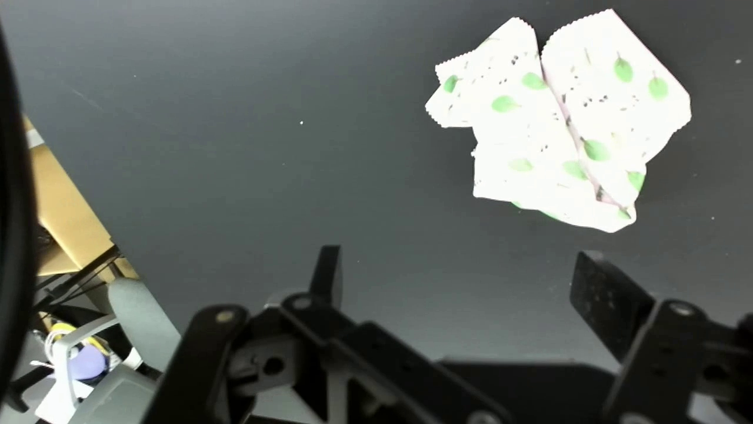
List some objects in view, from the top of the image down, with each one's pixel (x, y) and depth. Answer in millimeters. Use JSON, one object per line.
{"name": "white leaf-print cloth", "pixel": [569, 133], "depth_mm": 279}
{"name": "purple object", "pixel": [89, 363], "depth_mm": 1548}
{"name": "gray chair", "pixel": [123, 396], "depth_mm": 1473}

